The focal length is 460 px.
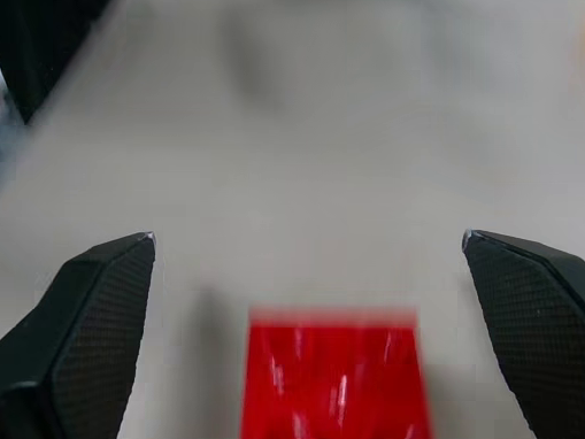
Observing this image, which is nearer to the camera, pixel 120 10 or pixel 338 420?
pixel 338 420

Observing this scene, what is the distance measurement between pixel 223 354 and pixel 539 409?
69 mm

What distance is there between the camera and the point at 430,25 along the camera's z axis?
0.21 metres

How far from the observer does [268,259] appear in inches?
5.23

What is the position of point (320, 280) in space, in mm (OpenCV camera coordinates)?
(7, 17, 127)

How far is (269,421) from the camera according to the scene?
84 mm

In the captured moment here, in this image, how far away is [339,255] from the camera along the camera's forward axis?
132 millimetres

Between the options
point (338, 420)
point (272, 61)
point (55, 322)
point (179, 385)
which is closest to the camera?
point (55, 322)

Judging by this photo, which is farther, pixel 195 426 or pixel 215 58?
pixel 215 58

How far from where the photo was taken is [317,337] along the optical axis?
3.66 inches

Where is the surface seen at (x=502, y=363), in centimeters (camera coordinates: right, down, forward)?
(4.1, 2.8, 9.1)

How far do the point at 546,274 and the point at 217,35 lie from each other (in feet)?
0.58

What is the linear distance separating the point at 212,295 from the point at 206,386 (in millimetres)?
25

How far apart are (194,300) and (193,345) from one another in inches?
0.50

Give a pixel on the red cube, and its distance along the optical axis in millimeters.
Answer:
(338, 395), 87 millimeters

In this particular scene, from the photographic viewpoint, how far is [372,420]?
84 millimetres

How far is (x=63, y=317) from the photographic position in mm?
63

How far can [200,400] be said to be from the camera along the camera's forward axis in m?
0.11
